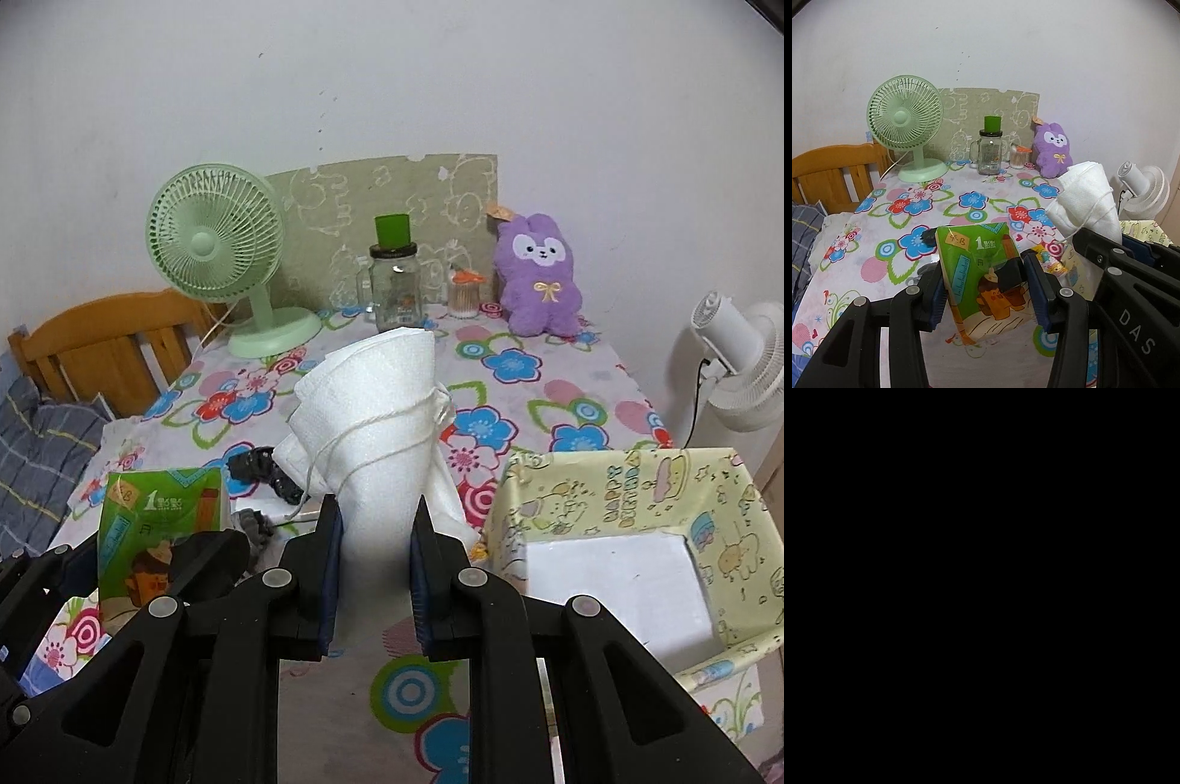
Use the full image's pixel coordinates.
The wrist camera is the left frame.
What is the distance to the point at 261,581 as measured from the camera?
0.072 meters

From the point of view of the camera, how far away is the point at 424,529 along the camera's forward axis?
9.5 cm

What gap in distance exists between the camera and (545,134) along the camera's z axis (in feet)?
1.600

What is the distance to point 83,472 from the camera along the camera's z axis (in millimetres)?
656

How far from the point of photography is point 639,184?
1.645ft

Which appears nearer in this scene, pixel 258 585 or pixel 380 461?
pixel 258 585

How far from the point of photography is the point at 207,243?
1.384 ft

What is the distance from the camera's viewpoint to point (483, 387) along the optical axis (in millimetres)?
448

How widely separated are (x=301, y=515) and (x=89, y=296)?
0.891 metres

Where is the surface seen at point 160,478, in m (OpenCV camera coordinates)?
(-0.091, 0.033, 0.123)

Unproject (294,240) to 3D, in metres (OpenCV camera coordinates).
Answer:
(-0.181, -0.286, 0.643)

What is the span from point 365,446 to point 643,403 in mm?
437

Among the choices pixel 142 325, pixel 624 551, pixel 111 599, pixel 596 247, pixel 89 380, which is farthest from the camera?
pixel 89 380

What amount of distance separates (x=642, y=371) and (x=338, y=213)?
73.0 cm

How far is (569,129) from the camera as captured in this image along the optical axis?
1.550ft

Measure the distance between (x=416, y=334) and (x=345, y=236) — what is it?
58.7 centimetres

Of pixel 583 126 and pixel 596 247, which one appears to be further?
pixel 596 247

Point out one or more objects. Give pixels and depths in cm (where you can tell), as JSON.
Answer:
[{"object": "yellow cartoon-print box", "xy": [642, 483], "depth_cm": 20.9}, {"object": "white fan", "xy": [750, 374]}]
